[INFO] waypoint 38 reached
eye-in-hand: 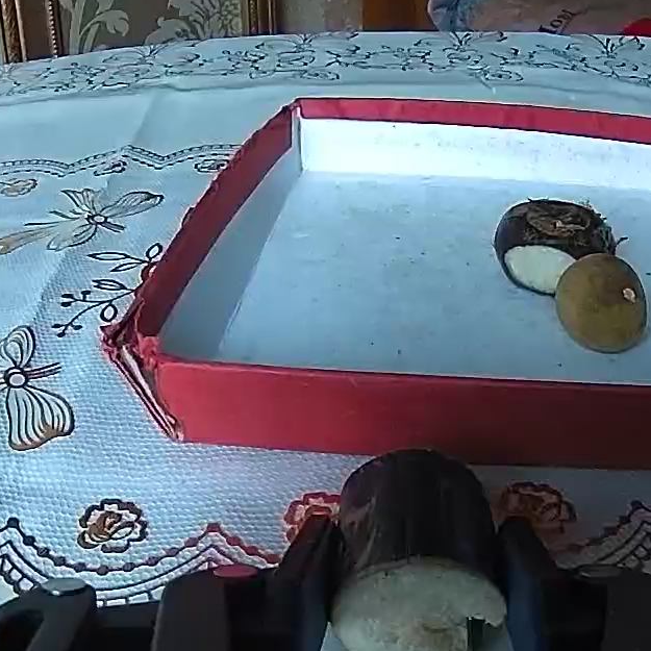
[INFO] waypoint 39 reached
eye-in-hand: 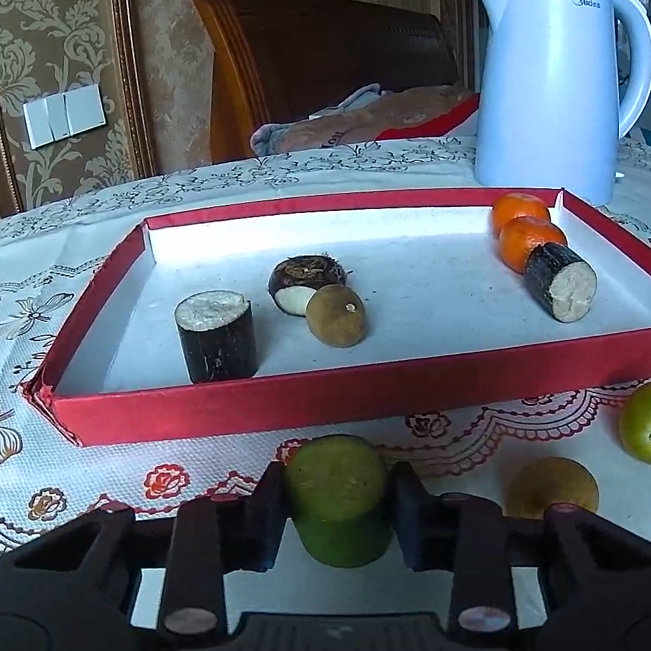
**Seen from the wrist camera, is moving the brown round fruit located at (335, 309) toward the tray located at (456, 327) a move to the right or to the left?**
Right

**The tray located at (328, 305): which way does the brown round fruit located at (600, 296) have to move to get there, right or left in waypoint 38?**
Left

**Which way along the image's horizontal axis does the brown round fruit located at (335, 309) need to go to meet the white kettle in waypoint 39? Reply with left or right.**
Right

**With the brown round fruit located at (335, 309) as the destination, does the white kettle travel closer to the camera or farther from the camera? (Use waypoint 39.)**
Closer

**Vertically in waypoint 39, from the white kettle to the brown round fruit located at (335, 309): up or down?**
Down

